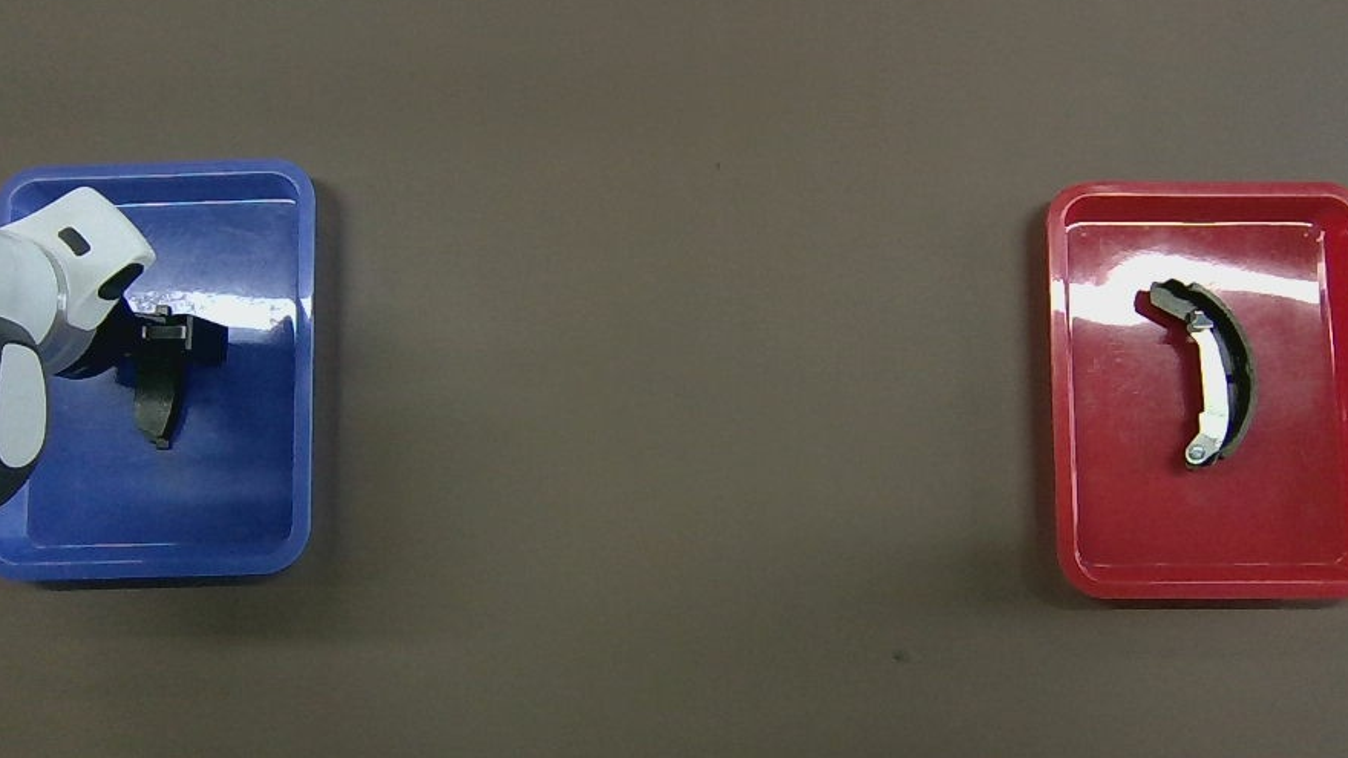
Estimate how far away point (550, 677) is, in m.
0.834
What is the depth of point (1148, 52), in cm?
88.9
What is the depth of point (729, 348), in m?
0.860
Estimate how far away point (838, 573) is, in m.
0.843
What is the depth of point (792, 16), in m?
0.894
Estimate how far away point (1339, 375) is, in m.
0.848
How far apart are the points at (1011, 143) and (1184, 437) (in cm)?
28.0
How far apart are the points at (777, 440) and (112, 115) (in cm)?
62.3
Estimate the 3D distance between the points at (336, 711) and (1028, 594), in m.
0.559
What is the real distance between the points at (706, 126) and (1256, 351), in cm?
48.3
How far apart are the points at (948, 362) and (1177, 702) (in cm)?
32.3
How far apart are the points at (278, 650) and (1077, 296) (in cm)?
70.6
